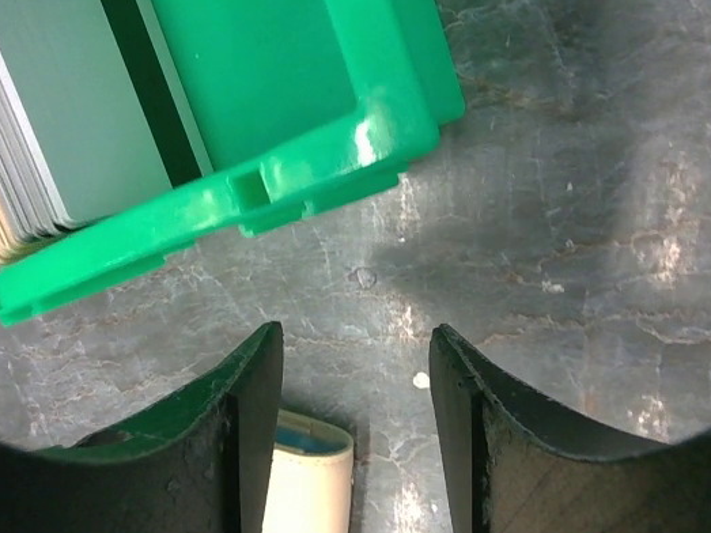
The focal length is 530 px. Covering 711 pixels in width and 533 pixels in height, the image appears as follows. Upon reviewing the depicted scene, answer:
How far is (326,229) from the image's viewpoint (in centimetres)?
18.4

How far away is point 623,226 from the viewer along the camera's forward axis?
0.147 meters

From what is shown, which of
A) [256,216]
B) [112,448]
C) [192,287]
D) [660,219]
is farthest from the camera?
[192,287]

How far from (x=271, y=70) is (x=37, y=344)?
0.189m

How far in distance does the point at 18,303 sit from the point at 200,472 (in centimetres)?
9.0

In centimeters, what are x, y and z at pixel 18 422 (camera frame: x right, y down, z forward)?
(-18.4, 8.5, 28.9)

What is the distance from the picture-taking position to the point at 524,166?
153mm

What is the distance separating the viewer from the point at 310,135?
0.297 ft

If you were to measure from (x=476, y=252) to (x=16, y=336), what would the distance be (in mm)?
237

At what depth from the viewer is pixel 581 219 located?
151 mm

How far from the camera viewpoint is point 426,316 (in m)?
0.177

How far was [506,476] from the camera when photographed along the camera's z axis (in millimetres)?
71

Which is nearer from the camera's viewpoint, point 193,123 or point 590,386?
point 590,386

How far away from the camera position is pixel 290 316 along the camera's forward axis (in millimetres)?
199

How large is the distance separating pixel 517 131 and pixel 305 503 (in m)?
0.147

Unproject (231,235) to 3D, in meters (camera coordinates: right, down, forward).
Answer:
(-0.046, -0.011, 0.200)

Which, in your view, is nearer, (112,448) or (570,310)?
(112,448)

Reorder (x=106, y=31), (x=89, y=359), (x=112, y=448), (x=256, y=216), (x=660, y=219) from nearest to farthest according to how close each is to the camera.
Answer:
(x=112, y=448) → (x=256, y=216) → (x=660, y=219) → (x=106, y=31) → (x=89, y=359)

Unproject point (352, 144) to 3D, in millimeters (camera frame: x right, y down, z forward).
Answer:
(0, -20, 88)

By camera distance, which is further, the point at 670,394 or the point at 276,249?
the point at 276,249

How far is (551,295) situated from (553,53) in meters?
0.069

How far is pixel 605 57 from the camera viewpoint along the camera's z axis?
0.138 metres

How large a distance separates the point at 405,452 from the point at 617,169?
0.394 feet
